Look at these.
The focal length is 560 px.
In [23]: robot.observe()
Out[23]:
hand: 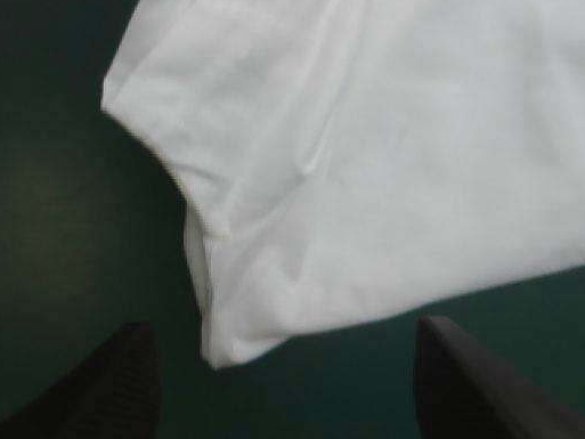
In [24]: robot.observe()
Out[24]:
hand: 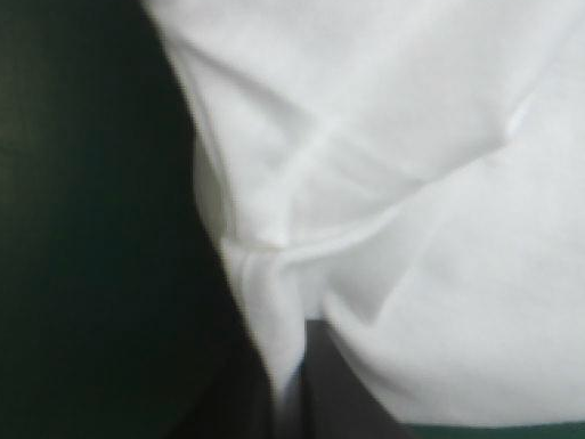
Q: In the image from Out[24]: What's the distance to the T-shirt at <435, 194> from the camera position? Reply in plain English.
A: Somewhere near 116 millimetres.
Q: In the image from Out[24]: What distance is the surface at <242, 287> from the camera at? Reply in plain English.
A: About 108 millimetres.
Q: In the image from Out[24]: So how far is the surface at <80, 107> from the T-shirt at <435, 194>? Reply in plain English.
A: I get 70 millimetres.
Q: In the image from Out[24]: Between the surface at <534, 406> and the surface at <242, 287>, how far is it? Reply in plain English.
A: Somewhere around 73 millimetres.
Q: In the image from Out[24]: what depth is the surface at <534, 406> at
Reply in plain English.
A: 129 millimetres.
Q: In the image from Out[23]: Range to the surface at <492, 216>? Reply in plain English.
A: Around 226 millimetres.
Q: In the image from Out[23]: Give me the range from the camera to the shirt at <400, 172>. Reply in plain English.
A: It's roughly 223 millimetres from the lens.
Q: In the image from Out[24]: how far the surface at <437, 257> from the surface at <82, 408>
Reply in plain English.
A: approx 82 millimetres
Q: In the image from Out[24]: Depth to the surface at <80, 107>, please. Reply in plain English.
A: Looks like 99 millimetres.
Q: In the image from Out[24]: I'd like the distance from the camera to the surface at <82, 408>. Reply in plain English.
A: About 121 millimetres from the camera.
